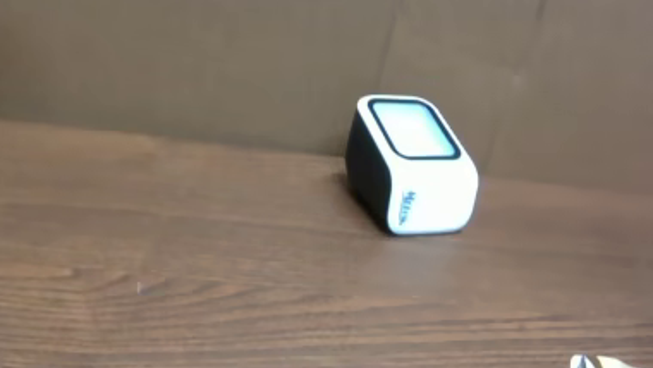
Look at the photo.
Question: I need to know if the point at [24, 250] is closer than 570 mm to the camera.
(A) No
(B) Yes
Answer: B

Question: I need to know if the point at [621, 74] is closer than 300 mm to the camera.
(A) Yes
(B) No
Answer: B

Question: I need to know if the point at [473, 21] is closer than 400 mm to the camera.
(A) Yes
(B) No
Answer: B

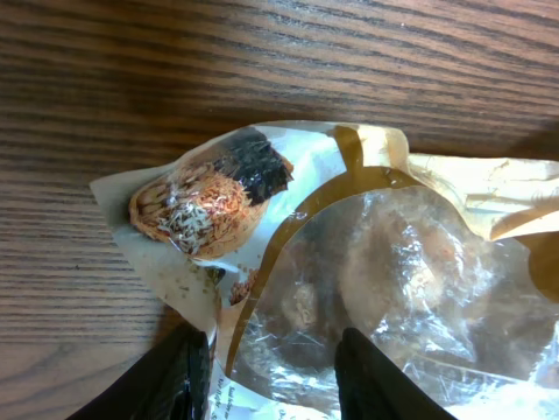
Question: I need to know if the point at [365, 379] is closer than 100 mm to the camera.
(A) Yes
(B) No
Answer: A

Question: I need to know if the point at [235, 145] is closer than 200 mm to the camera.
(A) Yes
(B) No
Answer: A

Question: I need to know if the point at [80, 37] is closer than 180 mm to the camera.
(A) Yes
(B) No
Answer: A

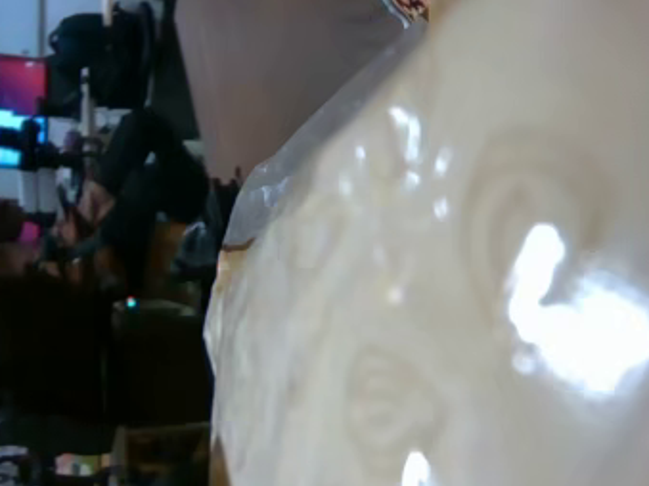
Question: I need to know if the point at [337, 85] is closer than 200 mm to the camera.
(A) Yes
(B) No
Answer: B

Question: I need to know if the point at [12, 446] is closer than 500 mm to the camera.
(A) Yes
(B) No
Answer: A

Question: I need to know if the point at [301, 119] is closer than 850 mm to the camera.
(A) No
(B) Yes
Answer: B

